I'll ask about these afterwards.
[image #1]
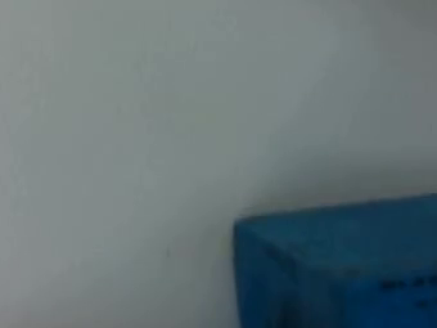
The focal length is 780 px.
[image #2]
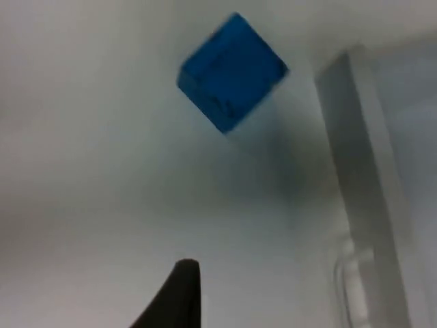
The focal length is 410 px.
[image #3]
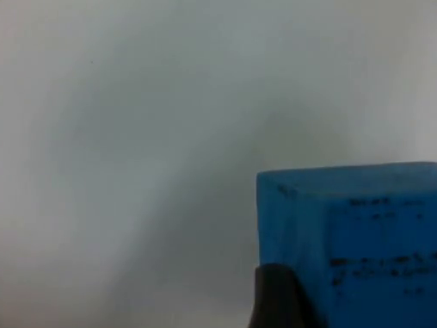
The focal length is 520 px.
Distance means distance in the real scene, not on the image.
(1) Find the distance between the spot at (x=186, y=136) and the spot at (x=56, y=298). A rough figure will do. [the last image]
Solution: Close to 7 cm.
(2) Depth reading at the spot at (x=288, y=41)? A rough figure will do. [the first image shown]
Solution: I'd estimate 14 cm.
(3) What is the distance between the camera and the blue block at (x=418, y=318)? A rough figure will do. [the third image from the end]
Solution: Around 9 cm.
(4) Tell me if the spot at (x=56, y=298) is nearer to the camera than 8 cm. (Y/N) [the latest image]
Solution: N.
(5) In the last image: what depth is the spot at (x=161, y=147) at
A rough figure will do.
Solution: Roughly 19 cm from the viewpoint.
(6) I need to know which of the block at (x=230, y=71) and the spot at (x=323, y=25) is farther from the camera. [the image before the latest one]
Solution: It would be the spot at (x=323, y=25).
